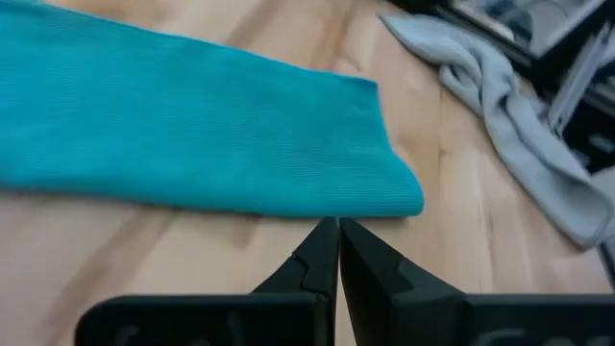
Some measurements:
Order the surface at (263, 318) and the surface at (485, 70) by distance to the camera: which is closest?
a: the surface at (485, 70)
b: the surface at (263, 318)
b
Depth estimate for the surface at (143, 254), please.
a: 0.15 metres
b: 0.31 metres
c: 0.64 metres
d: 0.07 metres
a
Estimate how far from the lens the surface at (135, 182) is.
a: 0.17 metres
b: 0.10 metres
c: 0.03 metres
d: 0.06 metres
a
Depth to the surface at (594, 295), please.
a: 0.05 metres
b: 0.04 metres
b
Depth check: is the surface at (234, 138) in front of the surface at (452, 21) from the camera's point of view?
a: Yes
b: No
a
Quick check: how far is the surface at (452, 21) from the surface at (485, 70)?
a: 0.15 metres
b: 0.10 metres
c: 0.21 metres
a
